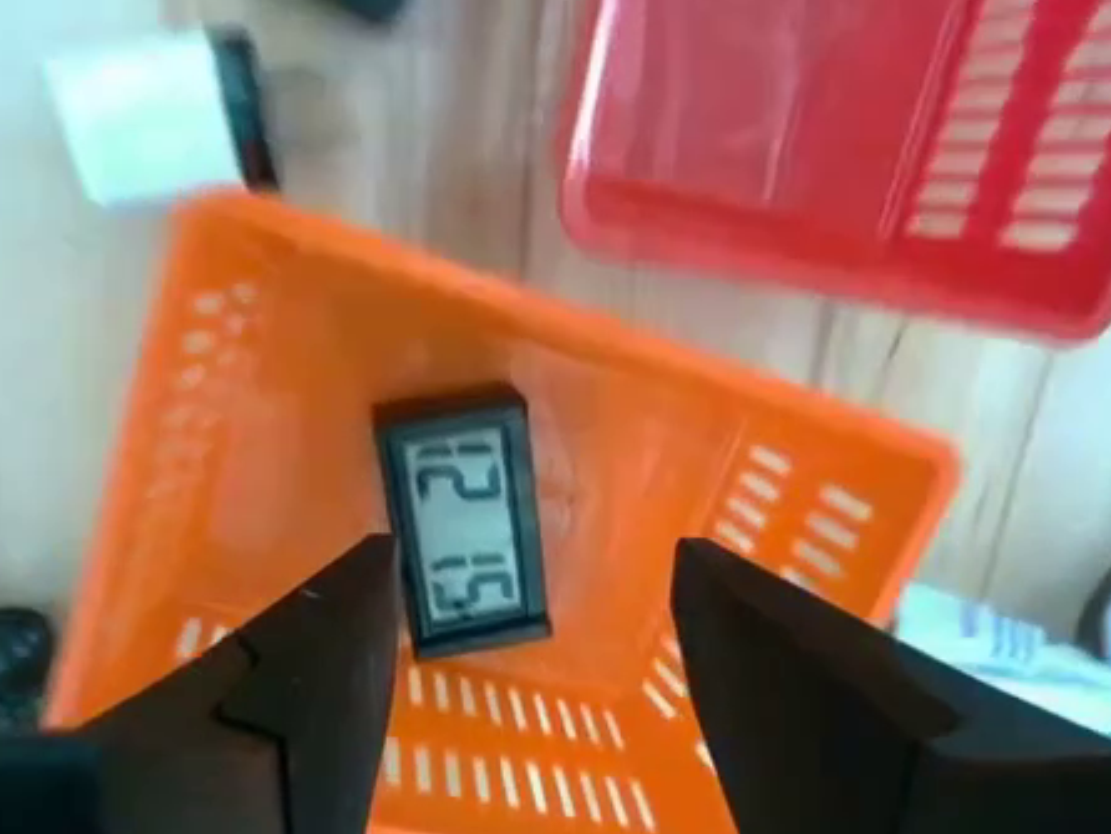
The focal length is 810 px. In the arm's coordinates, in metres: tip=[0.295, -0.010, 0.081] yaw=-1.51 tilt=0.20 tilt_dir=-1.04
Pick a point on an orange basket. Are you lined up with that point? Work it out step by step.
Orange basket: pixel (237, 407)
Where the gripper would land: (453, 426)
Error right in the picture ~ -0.047 m
Error up in the picture ~ 0.003 m
Picture right, in the arm's axes = (cos(yaw), sin(yaw)) = (cos(-1.51), sin(-1.51)) = (0.061, -0.998)
Picture up, in the arm's axes = (-sin(yaw), cos(yaw)) = (0.998, 0.061)
Move = error right * picture right + error up * picture up = -0.047 * (0.061, -0.998) + 0.003 * (0.998, 0.061) = (0.000, 0.047) m
Target = tip + move = (0.295, -0.010) + (0.000, 0.047) = (0.295, 0.037) m
Length of the move = sqrt(0.000**2 + 0.047**2) = 0.047 m
Lined up (within 0.02 m)? 0.047 >= 0.02, so no
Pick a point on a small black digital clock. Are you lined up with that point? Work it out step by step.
Small black digital clock: pixel (472, 558)
Where the gripper would land: (453, 426)
Error right in the picture ~ 0.005 m
Error up in the picture ~ -0.033 m
Picture right, in the arm's axes = (cos(yaw), sin(yaw)) = (cos(-1.51), sin(-1.51)) = (0.061, -0.998)
Picture up, in the arm's axes = (-sin(yaw), cos(yaw)) = (0.998, 0.061)
Move = error right * picture right + error up * picture up = 0.005 * (0.061, -0.998) + (-0.033) * (0.998, 0.061) = (-0.033, -0.007) m
Target = tip + move = (0.295, -0.010) + (-0.033, -0.007) = (0.262, -0.017) m
Length of the move = sqrt((-0.033)**2 + (-0.007)**2) = 0.034 m
Lined up (within 0.02 m)? 0.034 >= 0.02, so no
